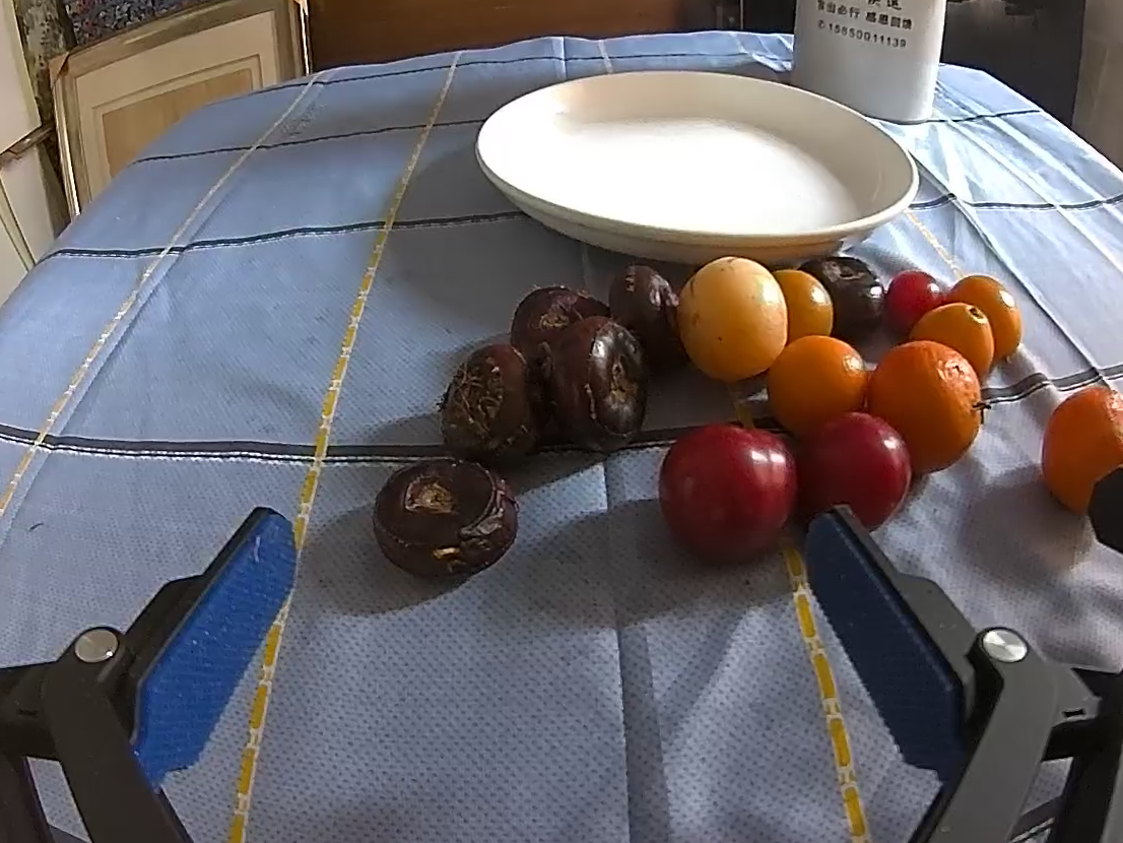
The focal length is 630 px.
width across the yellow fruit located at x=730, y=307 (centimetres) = 3.9
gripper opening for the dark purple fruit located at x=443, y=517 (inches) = 1.7
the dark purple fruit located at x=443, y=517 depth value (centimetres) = 17.2
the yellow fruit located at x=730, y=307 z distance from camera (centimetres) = 20.4
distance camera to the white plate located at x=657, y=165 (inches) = 14.6
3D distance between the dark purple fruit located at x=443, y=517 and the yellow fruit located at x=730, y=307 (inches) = 4.5
